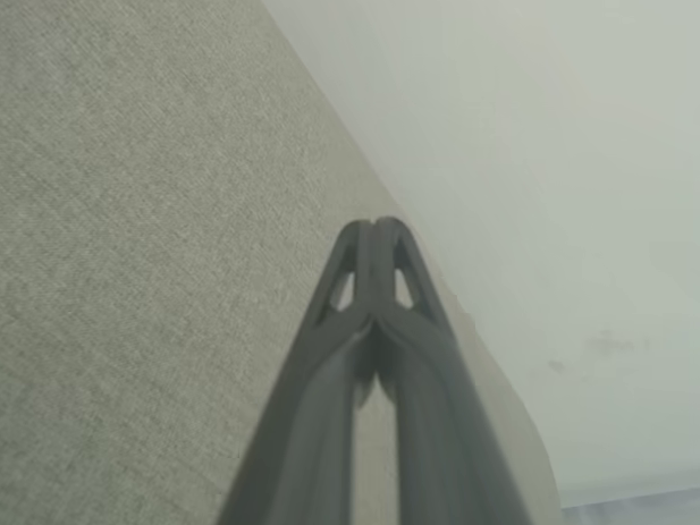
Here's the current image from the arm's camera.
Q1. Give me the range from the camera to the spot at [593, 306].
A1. 32.2 inches

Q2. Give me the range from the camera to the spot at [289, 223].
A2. 11.8 inches

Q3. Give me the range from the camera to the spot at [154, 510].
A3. 7.6 inches

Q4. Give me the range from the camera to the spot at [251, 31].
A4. 13.2 inches

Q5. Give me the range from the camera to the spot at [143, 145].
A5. 8.9 inches

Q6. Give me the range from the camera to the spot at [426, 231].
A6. 29.9 inches

